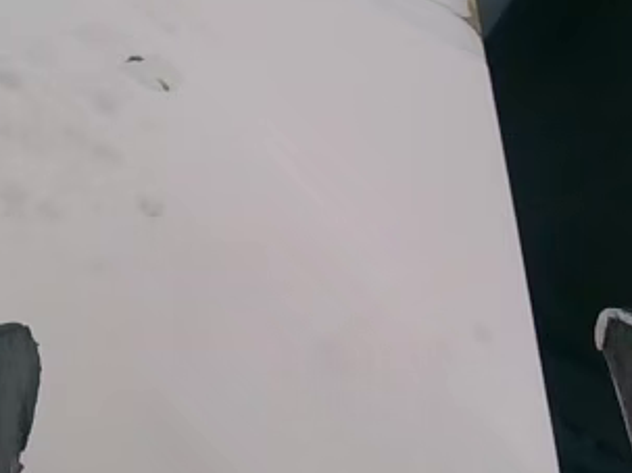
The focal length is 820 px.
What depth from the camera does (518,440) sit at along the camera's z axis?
23.8 centimetres

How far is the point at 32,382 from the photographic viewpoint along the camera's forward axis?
3.94 inches

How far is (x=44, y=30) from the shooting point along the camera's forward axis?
250 millimetres

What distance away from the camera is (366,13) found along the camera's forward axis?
369mm

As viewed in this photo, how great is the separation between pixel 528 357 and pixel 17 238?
162 millimetres

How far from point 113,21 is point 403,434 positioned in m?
0.160

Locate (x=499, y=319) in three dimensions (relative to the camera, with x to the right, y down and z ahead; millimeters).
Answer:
(60, 28, 272)

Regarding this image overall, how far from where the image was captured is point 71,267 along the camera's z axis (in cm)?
19.6

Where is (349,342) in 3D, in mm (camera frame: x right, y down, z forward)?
(9, 30, 228)

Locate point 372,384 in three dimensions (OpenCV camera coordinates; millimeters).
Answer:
(15, 40, 222)

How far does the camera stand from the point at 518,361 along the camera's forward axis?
10.35 inches

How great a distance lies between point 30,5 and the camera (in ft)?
0.833

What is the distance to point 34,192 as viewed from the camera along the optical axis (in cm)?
20.6

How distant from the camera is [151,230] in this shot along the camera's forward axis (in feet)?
0.715
